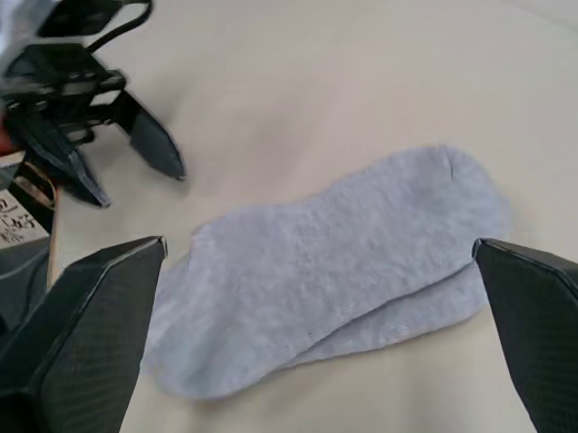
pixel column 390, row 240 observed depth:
22 centimeters
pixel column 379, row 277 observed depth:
21 centimeters
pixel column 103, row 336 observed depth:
7 centimeters
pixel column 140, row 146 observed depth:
30 centimeters
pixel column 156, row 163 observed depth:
29 centimeters
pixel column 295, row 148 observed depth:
31 centimeters
